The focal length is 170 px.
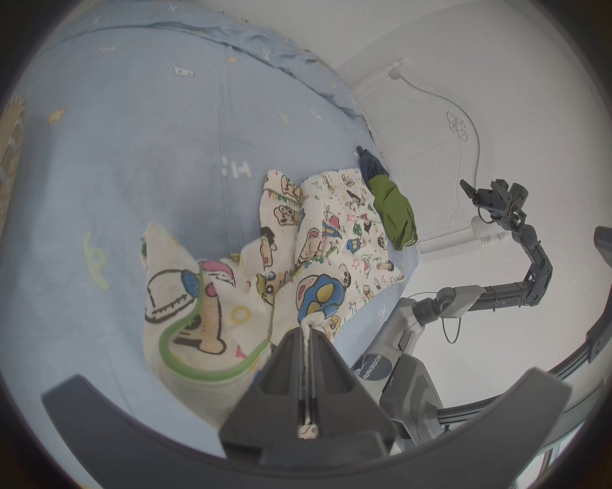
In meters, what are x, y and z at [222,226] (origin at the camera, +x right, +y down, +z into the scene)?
(-0.097, -0.021, 0.180)

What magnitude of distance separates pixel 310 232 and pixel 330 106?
708 mm

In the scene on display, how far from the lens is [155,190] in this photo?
0.437ft

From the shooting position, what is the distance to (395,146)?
0.93m

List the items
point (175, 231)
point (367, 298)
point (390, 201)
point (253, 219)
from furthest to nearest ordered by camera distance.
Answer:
1. point (390, 201)
2. point (367, 298)
3. point (253, 219)
4. point (175, 231)

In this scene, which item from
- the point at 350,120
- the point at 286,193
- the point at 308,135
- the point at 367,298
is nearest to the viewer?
the point at 286,193

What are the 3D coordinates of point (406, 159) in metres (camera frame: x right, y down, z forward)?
(0.658, -0.556, 0.908)

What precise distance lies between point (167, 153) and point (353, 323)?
1.325ft

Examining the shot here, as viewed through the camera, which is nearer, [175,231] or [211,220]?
[175,231]

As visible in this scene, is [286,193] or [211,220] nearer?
[211,220]

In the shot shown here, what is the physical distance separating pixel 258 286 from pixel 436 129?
4.186ft

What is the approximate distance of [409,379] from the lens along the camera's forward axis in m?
0.22

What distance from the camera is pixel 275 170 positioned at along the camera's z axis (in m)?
0.26

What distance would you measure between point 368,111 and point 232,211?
1.38 metres

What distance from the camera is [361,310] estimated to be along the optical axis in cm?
33.1

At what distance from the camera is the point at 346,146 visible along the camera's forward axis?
547mm

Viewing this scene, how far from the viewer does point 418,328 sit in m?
0.45

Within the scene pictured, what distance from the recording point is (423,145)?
808 mm

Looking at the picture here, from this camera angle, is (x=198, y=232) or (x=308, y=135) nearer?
(x=198, y=232)

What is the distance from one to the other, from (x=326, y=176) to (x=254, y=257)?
254 mm

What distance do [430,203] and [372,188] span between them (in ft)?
2.01

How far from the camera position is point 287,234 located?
0.775 ft

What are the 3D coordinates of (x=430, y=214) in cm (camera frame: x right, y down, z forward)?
(77.2, -18.5, 87.0)
